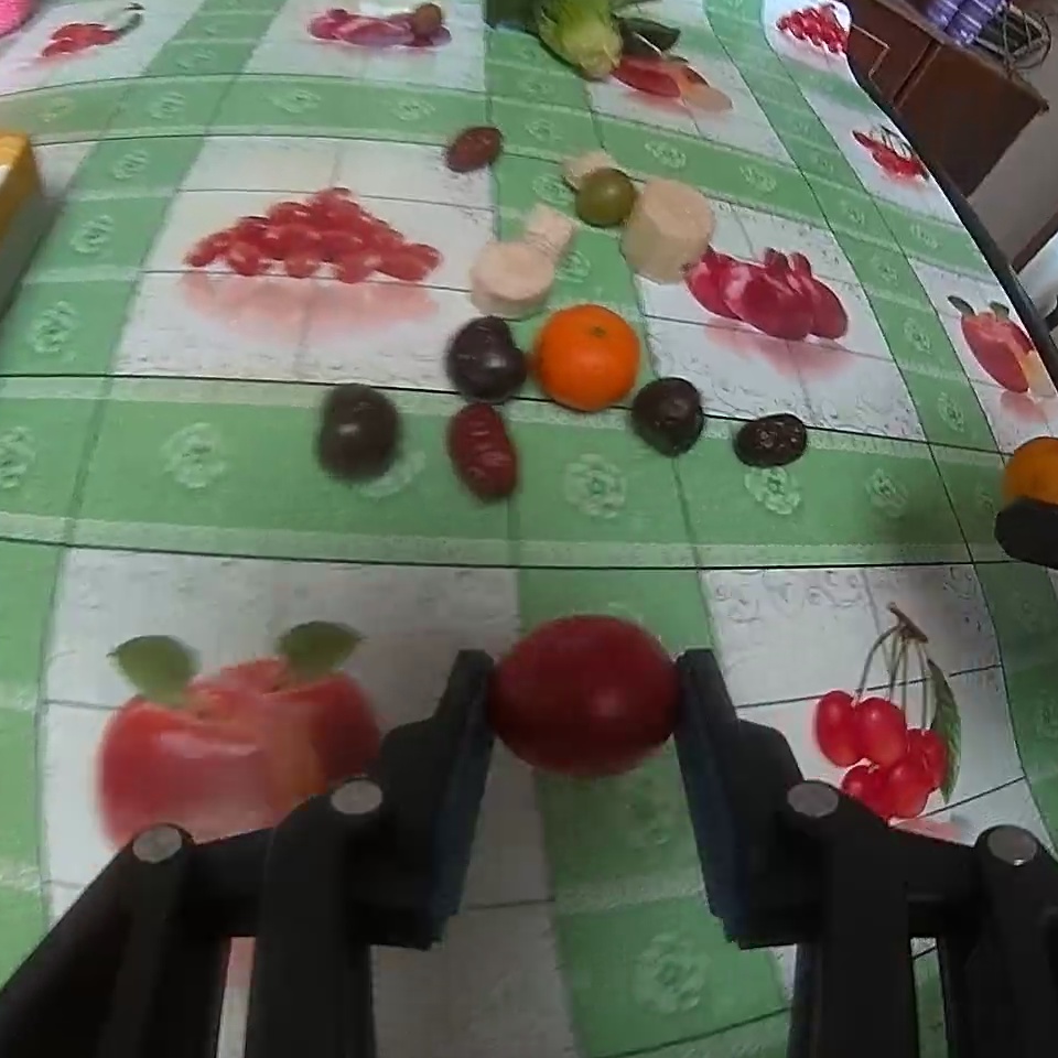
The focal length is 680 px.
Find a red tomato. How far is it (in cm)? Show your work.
Location: (583, 695)
Opposite edges: (488, 697), (679, 697)
Apparent size = 679 - 488 = 191 px
Actual size: about 3.1 cm
Depth = focal length * actual size / apparent size = 680 * 3.1 / 191 = 11.0 cm
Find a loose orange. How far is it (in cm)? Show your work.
Location: (589, 356)
Opposite edges: (531, 358), (640, 358)
Apparent size = 640 - 531 = 109 px
Actual size: about 3.5 cm
Depth = focal length * actual size / apparent size = 680 * 3.5 / 109 = 21.8 cm
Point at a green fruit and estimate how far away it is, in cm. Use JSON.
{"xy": [605, 196], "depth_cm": 26.2}
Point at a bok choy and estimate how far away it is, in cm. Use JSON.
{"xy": [581, 7], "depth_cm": 32.3}
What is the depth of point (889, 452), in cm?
26.5
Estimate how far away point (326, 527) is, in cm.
18.0
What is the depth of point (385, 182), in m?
0.251
